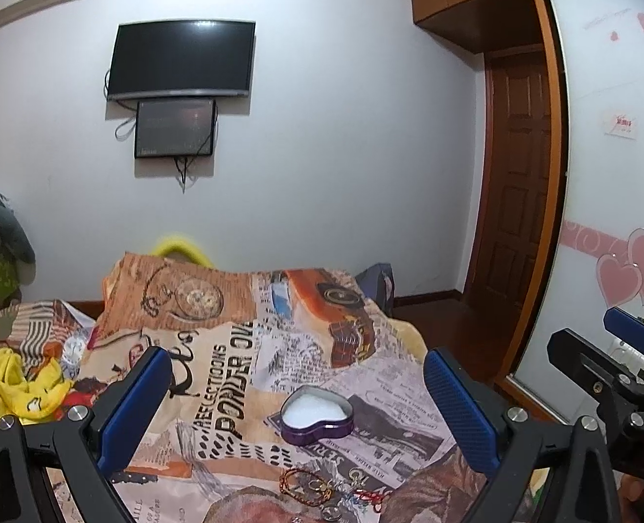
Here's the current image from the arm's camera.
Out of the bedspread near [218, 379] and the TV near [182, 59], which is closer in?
bedspread
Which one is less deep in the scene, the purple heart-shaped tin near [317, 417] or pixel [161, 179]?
purple heart-shaped tin near [317, 417]
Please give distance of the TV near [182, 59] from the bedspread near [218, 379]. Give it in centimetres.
145.0
